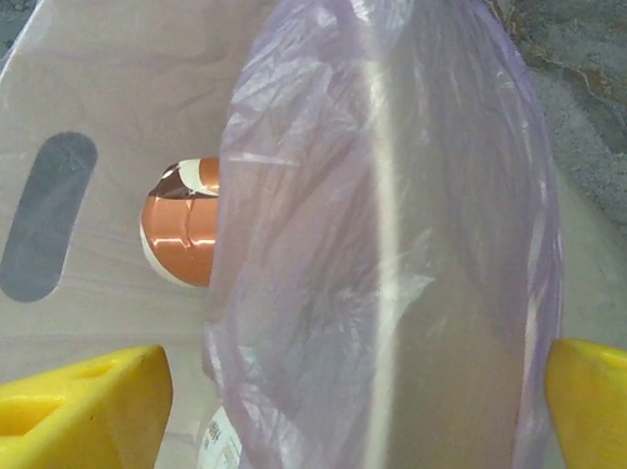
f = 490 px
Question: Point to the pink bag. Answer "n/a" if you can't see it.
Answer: [375, 193]

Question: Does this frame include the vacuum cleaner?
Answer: No

